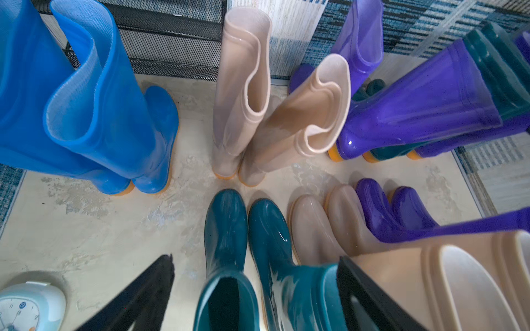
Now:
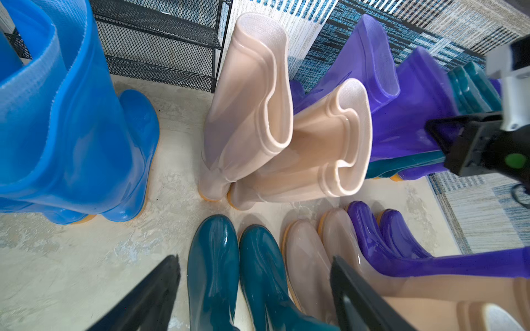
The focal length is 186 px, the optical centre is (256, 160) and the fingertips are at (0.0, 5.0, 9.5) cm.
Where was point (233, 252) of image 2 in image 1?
[241, 219]
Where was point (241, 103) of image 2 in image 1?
[236, 86]
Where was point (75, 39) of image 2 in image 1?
[106, 47]
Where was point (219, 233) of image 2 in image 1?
[229, 203]
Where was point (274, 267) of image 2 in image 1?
[278, 232]
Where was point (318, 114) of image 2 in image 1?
[305, 90]
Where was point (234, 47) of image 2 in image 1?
[226, 38]
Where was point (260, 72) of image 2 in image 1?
[250, 57]
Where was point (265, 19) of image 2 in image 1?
[251, 10]
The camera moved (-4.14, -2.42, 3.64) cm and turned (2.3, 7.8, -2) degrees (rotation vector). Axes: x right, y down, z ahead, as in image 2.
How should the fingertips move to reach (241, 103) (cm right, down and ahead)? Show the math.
Same point in image 1: (236, 86)
Lens distortion: small
Without the rotation = (236, 86) rotated by (-2.3, -7.8, 2) degrees = (213, 92)
Shift in x = 213 - 241 = -28 px
Pixels from centre = 213 - 256 = -43 px
Depth = (focal length × move right - pixels from centre × move ahead) / shift = (186 × (-4.14) - (-43) × 3.64) / (-28) = (-770.04 - (-156.52)) / (-28) = -613.52 / (-28) = 21.9 cm
Right of the camera ≈ -1.7 cm
Down from the camera ≈ -6.4 cm
From the fingertips = (right, down, depth) - fingertips = (-1.7, -6.4, 21.9) - (0.0, 5.0, 9.5) = (-1.7, -11.4, 12.4) cm
If I closed now, would that point be between the fingertips? no
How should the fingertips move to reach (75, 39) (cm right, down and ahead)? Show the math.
Same point in image 1: (106, 47)
Lens distortion: small
Without the rotation = (106, 47) rotated by (-2.3, -7.8, 2) degrees = (68, 37)
Shift in x = 68 - 75 = -7 px, too small to triangulate
Depth ≈ 13.1 cm
Right of the camera ≈ -12.8 cm
Down from the camera ≈ -8.1 cm
From the fingertips = (right, down, depth) - fingertips = (-12.8, -8.1, 13.1) - (0.0, 5.0, 9.5) = (-12.8, -13.1, 3.6) cm
If I closed now, would that point be between the fingertips? no
